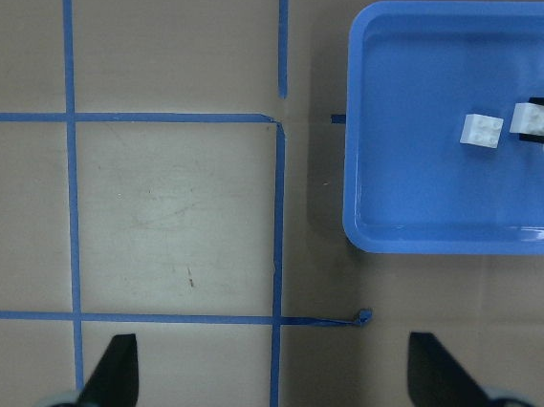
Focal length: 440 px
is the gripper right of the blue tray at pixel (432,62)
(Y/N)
N
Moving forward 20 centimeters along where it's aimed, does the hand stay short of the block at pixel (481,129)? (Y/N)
Y
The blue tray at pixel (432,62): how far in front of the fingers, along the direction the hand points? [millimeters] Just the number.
349
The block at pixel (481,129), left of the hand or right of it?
right
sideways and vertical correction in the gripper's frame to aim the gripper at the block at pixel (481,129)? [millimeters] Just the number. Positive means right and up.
244, 75
